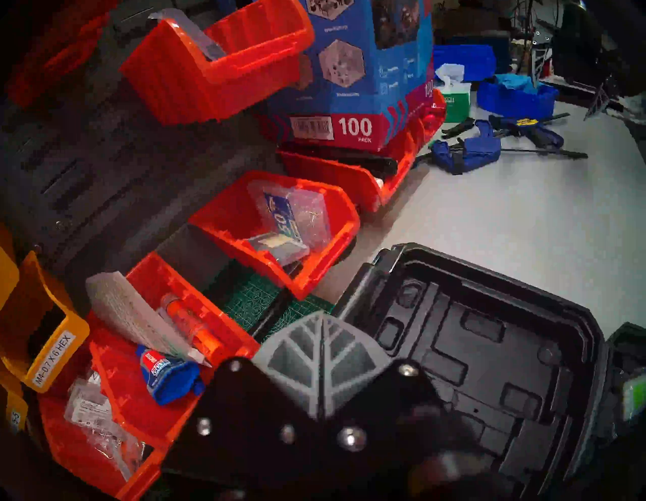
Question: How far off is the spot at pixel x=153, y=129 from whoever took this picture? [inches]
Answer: 9.0 in

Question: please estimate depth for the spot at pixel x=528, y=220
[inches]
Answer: 12.6 in

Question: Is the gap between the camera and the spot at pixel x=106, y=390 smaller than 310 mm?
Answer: yes

